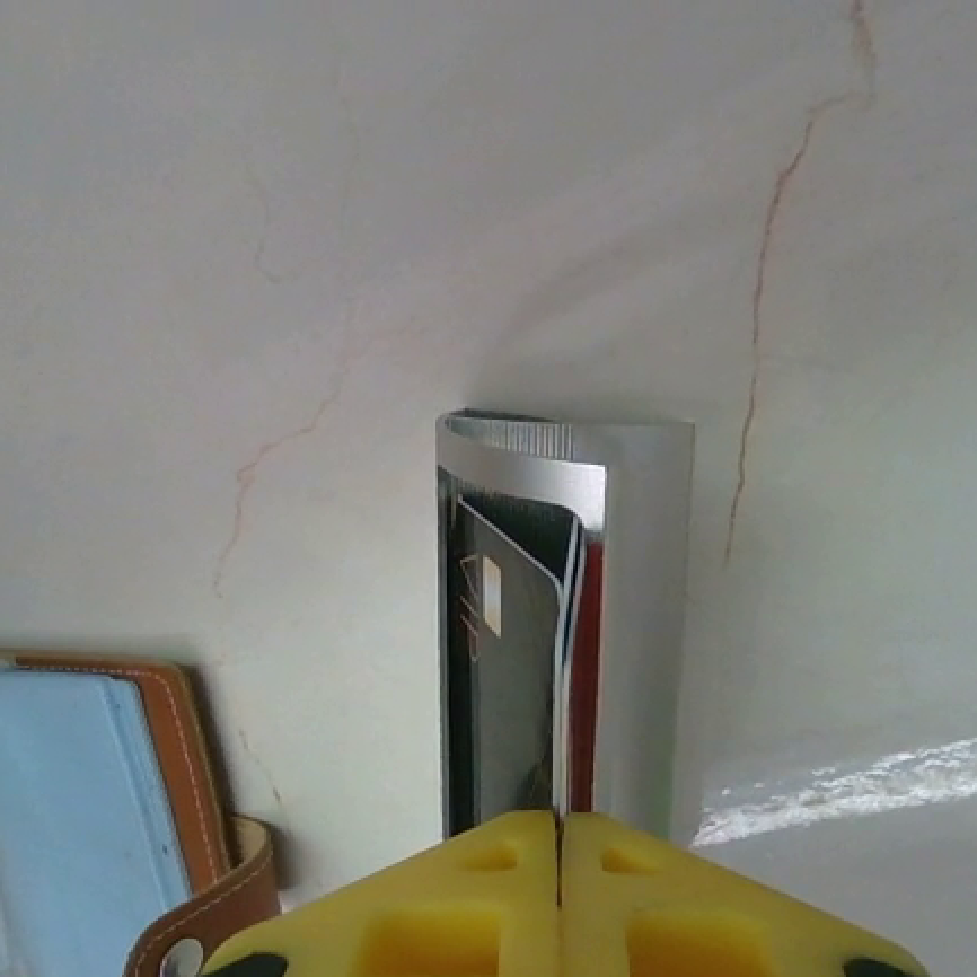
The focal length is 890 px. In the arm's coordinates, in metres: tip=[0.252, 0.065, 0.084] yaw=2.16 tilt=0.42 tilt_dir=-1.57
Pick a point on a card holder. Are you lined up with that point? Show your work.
Card holder: pixel (71, 863)
Going straight down, the gripper lands at: (679, 676)
Offset right in the picture: about -0.159 m
Offset up in the picture: about -0.080 m
Picture right, in the arm's axes = (cos(yaw), sin(yaw)) = (cos(2.16), sin(2.16)) = (-0.556, 0.831)
Picture up, in the arm's axes = (-sin(yaw), cos(yaw)) = (-0.831, -0.556)
Move = offset right * picture right + offset up * picture up = -0.159 * (-0.556, 0.831) + (-0.080) * (-0.831, -0.556) = (0.155, -0.088) m
Target = tip + move = (0.252, 0.065) + (0.155, -0.088) = (0.407, -0.023) m
Distance to move = sqrt(0.155^2 + (-0.088)^2) = 0.178 m
Lined up (within 0.02 m)? 0.178 >= 0.02, so no
